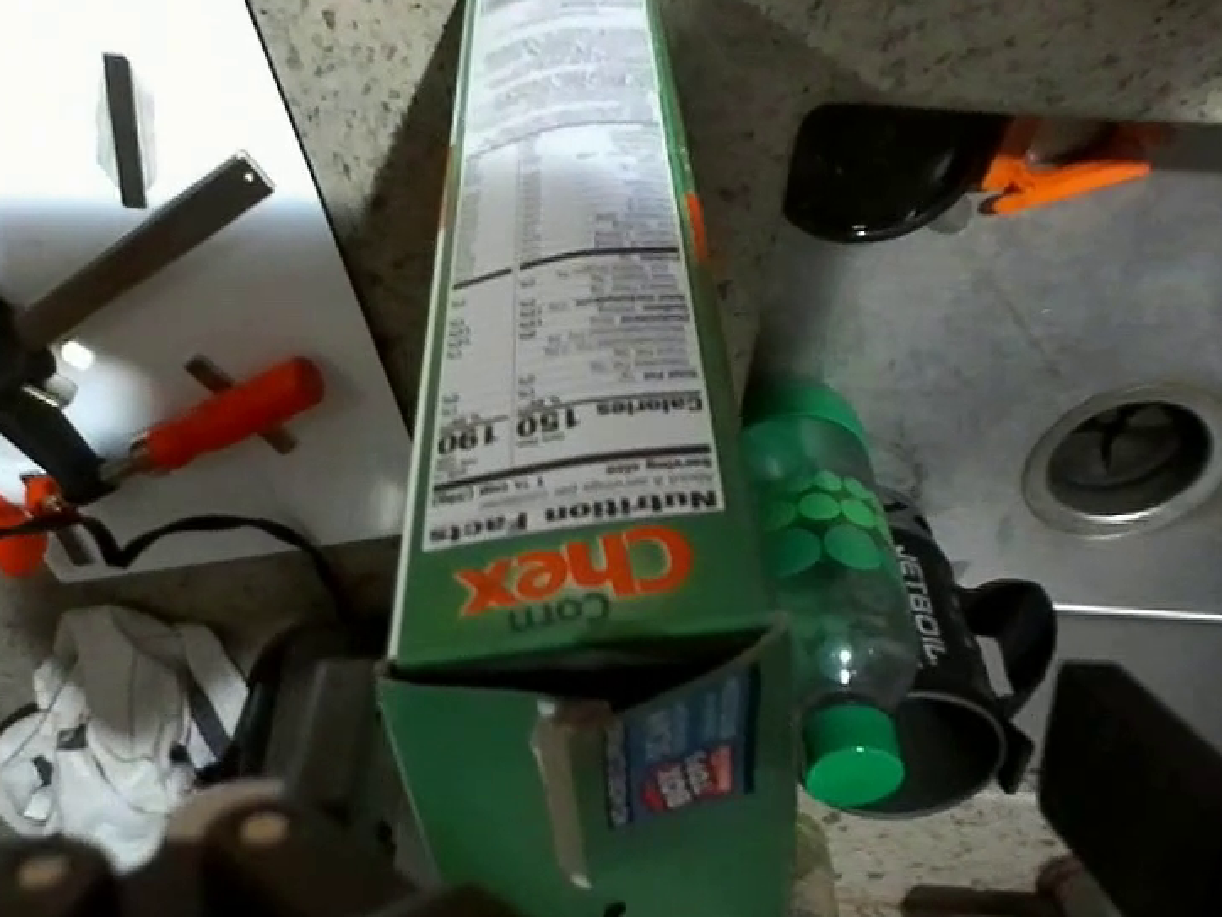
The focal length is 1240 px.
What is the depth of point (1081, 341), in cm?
66.7
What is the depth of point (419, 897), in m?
0.098
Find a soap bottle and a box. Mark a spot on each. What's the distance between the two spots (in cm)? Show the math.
Soap bottle: pixel (805, 444), depth ≈ 64.2 cm
Box: pixel (588, 711), depth ≈ 19.0 cm
Difference in the image plane ≈ 17.7 cm
Depth difference = 64.2 - 19.0 = 45.2 cm
Straight-line distance = √(difference in the image plane² + depth difference²) = √(17.7² + 45.2²) = 48.5 cm
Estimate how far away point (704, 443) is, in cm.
21.3
